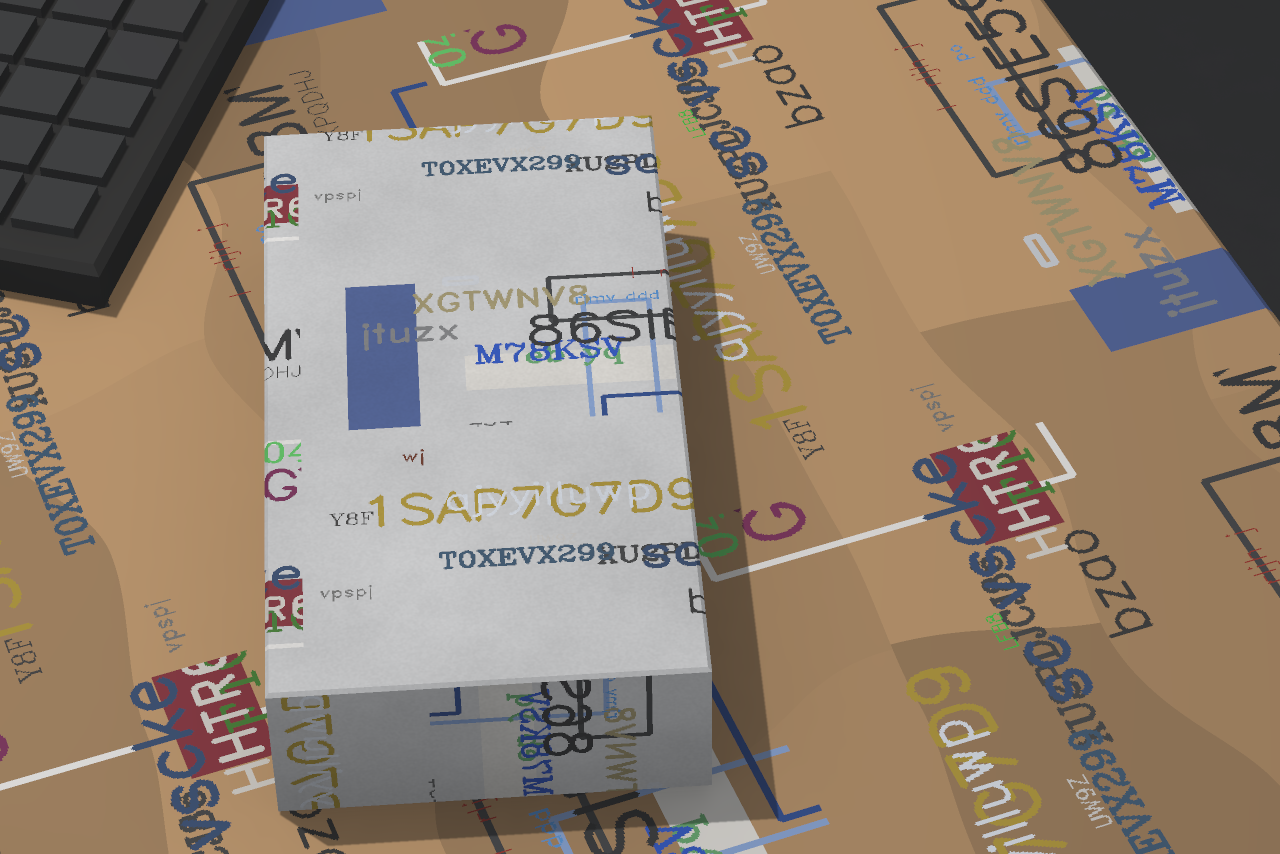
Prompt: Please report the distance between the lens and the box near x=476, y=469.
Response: 86.1 cm

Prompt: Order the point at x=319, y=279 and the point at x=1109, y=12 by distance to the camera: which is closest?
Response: The point at x=319, y=279

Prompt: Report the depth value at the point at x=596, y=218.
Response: 91.8 cm

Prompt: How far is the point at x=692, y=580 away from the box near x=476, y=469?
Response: 5.7 cm

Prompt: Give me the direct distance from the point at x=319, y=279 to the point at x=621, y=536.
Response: 10.6 cm

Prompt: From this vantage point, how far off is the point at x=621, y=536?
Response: 84.6 cm

